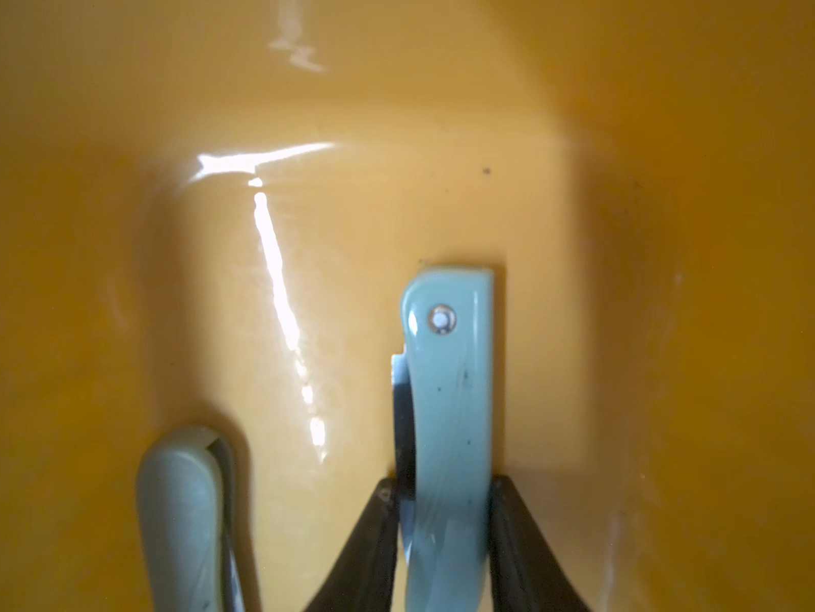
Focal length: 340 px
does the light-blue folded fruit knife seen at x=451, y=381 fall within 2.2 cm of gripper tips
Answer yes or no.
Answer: No.
